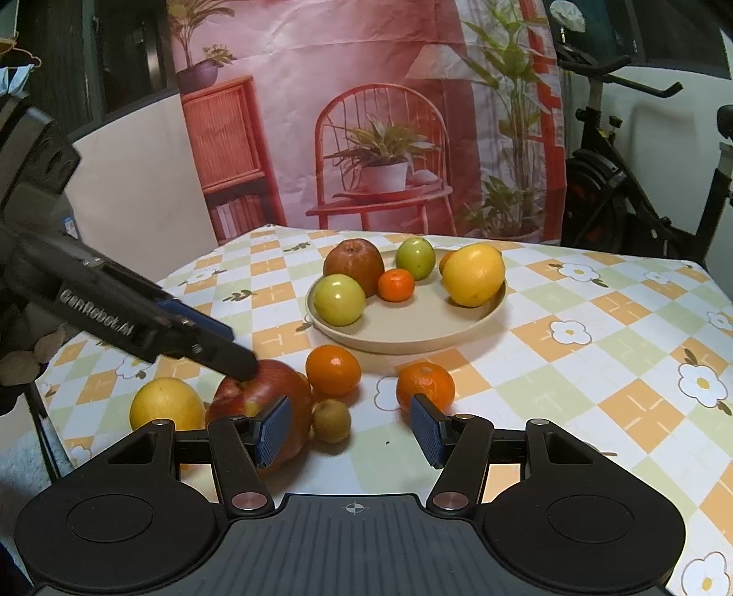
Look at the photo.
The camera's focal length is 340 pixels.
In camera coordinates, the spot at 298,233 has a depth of 64.9 cm.
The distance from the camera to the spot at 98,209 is 102.9 cm.
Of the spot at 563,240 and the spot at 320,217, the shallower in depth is the spot at 320,217.
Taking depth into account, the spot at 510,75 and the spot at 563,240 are 72.0 cm apart.
